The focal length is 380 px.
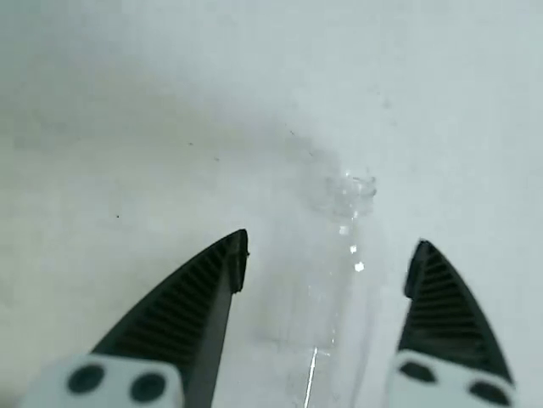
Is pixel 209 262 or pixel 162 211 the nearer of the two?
pixel 209 262

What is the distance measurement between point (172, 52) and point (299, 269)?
0.113m

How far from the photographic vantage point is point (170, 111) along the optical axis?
169mm

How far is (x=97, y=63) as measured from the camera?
163 mm

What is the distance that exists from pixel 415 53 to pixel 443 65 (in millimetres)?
13

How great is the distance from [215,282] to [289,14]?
0.111m

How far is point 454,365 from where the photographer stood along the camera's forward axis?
3.00 inches

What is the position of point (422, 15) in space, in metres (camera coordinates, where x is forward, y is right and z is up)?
(0.155, 0.058, 0.076)

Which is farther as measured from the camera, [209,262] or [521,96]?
[521,96]

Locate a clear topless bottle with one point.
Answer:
(327, 280)

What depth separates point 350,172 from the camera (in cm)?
17.4

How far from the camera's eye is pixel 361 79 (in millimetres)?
163

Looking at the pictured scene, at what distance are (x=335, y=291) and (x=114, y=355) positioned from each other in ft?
0.426

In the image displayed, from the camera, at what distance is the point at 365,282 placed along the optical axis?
19.1 centimetres

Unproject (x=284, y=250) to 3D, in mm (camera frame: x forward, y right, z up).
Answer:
(186, 3, -22)

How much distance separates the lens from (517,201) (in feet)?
0.565

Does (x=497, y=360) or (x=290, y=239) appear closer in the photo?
(x=497, y=360)

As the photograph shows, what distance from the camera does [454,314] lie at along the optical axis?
93 mm
